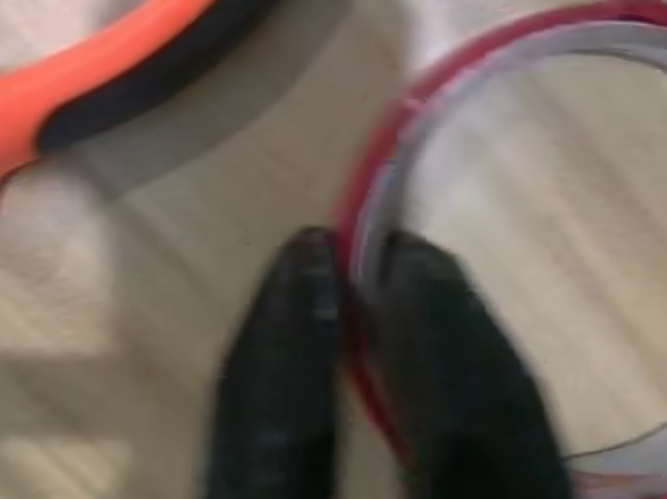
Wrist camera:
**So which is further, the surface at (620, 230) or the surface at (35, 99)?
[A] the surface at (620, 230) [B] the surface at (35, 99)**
A

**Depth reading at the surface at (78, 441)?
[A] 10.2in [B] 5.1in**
B

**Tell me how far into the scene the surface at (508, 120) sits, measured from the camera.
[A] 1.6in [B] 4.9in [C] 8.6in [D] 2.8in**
B

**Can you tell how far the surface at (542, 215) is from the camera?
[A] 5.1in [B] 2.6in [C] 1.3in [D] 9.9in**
A

